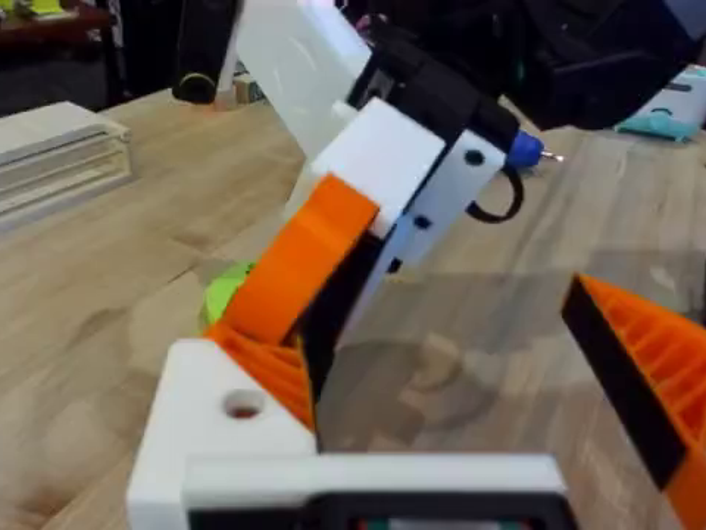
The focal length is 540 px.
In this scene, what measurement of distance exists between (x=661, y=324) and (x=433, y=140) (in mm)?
95

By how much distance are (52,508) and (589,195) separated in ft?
1.960

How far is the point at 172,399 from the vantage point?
114 millimetres

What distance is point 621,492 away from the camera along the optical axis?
325mm

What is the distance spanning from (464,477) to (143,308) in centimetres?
35.4

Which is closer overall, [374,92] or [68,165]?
[374,92]

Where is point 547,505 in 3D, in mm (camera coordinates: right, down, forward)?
(32, 40, 91)

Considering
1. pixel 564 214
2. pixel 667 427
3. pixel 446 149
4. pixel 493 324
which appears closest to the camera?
pixel 667 427

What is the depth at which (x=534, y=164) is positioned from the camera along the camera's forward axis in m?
0.650

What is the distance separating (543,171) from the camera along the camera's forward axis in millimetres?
671

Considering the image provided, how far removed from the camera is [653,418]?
126mm

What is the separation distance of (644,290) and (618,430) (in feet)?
0.581

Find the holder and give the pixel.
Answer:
[12, 170]

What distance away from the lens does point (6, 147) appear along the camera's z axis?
18.13 inches

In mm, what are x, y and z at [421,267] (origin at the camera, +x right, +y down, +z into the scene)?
(60, 2, 481)

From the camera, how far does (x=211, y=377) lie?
0.397ft

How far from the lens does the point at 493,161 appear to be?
0.202 m

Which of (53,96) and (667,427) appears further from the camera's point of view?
(53,96)
